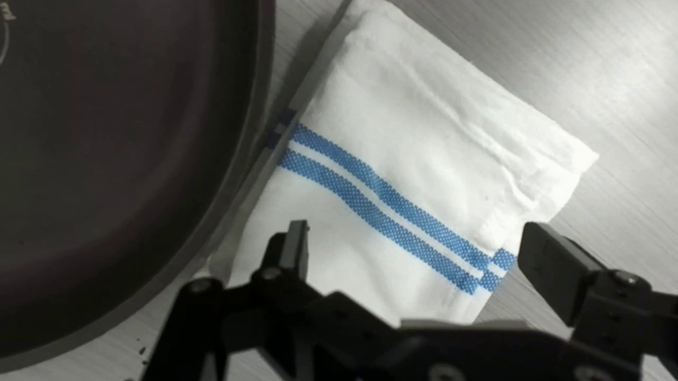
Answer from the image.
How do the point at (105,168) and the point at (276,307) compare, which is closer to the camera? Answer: The point at (276,307).
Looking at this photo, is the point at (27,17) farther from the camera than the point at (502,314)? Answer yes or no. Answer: No.
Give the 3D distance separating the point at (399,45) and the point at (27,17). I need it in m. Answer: About 0.186 metres.
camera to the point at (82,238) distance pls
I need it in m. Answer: About 0.216 metres.
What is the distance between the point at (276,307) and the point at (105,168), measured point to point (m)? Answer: About 0.162 metres.
